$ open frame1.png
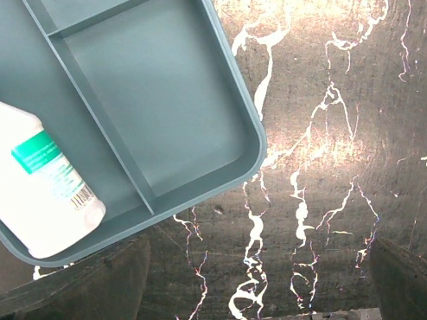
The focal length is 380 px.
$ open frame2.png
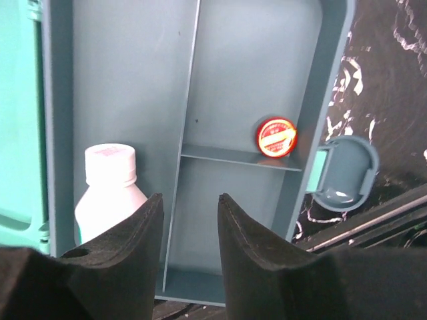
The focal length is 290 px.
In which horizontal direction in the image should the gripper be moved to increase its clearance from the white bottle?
right
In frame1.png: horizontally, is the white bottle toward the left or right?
left
